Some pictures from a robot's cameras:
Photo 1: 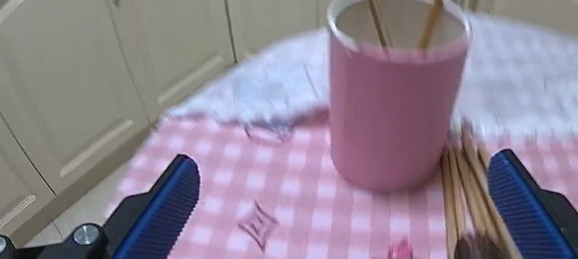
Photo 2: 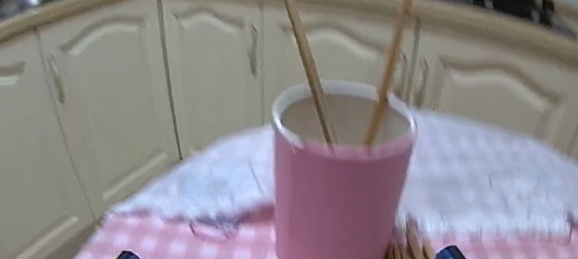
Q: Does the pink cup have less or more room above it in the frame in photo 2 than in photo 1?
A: more
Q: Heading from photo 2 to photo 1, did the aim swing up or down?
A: down
